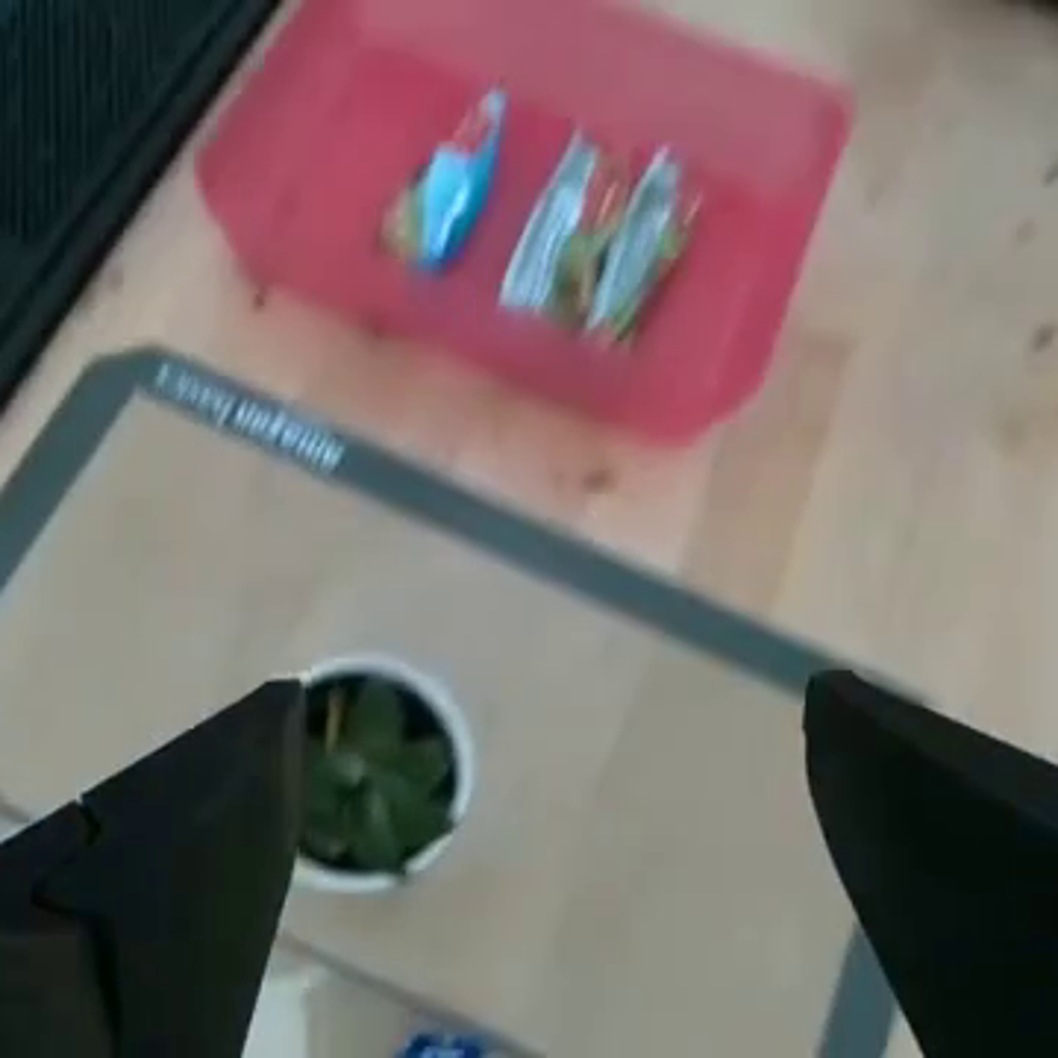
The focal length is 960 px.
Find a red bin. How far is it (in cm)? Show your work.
Pixel: (524, 198)
Opposite edges: (261, 70), (791, 286)
Apparent span = sqrt((791 - 261)^2 + (286 - 70)^2) = 572 px
Real span ≈ 26.2 cm
Distance = focal length * real span / apparent span = 960 * 26.2 / 572 = 44.0 cm
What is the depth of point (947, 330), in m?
0.483
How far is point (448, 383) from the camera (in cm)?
44.4
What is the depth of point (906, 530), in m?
0.441
